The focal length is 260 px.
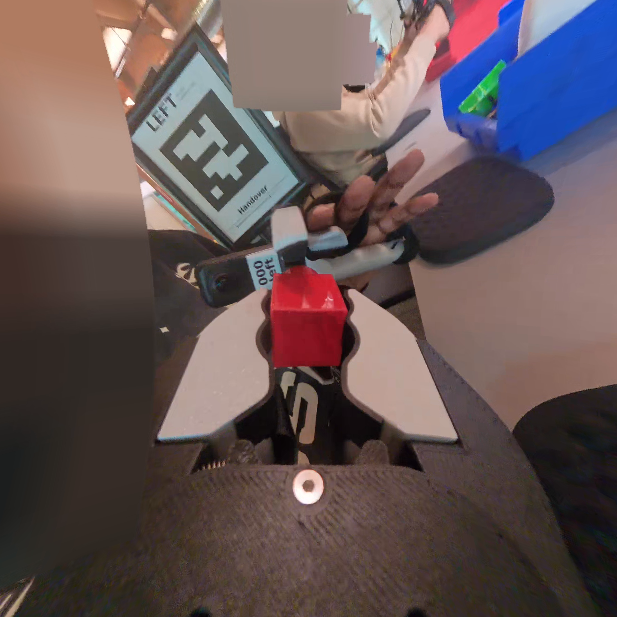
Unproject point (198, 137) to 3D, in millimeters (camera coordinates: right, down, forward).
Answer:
(-211, -328, 497)

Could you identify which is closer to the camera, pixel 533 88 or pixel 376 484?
pixel 376 484

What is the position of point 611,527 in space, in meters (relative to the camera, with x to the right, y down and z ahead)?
(0.113, 0.082, 0.097)

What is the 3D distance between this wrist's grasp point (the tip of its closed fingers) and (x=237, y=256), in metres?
0.118

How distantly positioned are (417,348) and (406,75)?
3.154 ft

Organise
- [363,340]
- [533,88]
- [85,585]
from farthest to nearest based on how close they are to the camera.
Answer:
1. [533,88]
2. [363,340]
3. [85,585]

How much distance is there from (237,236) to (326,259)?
43.4 cm

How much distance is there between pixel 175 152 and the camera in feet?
1.661

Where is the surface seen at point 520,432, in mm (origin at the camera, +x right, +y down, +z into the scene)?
(109, 64, 133)

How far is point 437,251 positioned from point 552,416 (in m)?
0.181

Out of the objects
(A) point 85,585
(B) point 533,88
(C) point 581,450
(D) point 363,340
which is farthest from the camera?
(B) point 533,88

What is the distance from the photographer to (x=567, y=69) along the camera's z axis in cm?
24.2

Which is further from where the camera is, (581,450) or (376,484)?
(581,450)

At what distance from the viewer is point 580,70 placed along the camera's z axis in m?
0.242

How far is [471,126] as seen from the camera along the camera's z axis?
0.338 metres

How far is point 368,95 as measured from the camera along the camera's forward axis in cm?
78.4

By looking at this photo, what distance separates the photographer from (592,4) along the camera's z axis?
0.697 ft

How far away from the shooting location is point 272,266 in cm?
24.9

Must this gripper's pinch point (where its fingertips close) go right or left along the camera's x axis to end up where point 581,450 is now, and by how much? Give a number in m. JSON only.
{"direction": "right", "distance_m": 0.121}

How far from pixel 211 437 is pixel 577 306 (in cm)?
23.0

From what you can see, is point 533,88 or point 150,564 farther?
point 533,88

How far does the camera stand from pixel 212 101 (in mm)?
473

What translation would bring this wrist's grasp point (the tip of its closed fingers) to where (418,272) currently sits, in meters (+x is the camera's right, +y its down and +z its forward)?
(0.125, -0.032, 0.148)

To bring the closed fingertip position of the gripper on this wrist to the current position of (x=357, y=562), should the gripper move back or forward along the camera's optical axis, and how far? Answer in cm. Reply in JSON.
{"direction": "back", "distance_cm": 10.4}

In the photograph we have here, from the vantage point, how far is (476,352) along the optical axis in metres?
0.192

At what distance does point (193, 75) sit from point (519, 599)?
65.6cm

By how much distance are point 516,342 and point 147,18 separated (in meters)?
5.605
